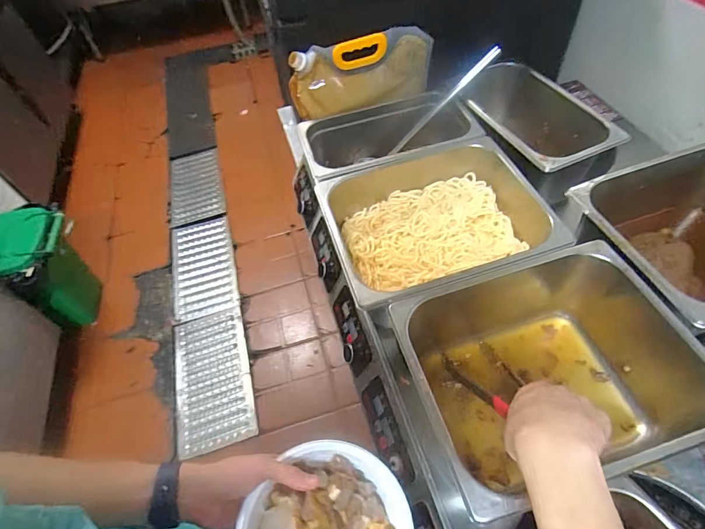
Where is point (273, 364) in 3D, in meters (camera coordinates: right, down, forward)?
(-0.319, 0.402, 1.647)

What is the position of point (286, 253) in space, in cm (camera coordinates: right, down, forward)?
(-32.0, -5.3, 198.8)

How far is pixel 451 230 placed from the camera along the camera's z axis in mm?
690

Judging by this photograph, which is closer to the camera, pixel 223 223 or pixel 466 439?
pixel 466 439

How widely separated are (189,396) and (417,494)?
131.2 centimetres

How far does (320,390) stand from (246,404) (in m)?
0.29

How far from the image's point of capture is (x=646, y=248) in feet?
2.25

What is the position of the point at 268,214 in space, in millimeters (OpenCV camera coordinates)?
(-453, -270, 2206)

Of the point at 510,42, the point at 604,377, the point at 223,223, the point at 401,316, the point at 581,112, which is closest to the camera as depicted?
the point at 401,316

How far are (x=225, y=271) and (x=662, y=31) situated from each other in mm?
1800

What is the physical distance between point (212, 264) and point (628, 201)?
1818 mm

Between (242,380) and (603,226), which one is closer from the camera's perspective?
(603,226)

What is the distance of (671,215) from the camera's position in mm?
751

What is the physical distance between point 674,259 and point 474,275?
1.208 ft

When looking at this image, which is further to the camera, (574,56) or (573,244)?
(574,56)

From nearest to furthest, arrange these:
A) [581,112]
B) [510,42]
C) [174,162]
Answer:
1. [581,112]
2. [510,42]
3. [174,162]

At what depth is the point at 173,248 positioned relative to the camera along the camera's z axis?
86.84 inches

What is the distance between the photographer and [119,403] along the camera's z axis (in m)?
1.59

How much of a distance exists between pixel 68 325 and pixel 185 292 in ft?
1.57

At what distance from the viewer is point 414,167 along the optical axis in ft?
2.39

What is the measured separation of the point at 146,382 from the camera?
5.405 ft

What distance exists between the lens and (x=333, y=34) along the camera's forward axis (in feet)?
2.86

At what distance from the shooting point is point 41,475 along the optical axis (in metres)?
0.38
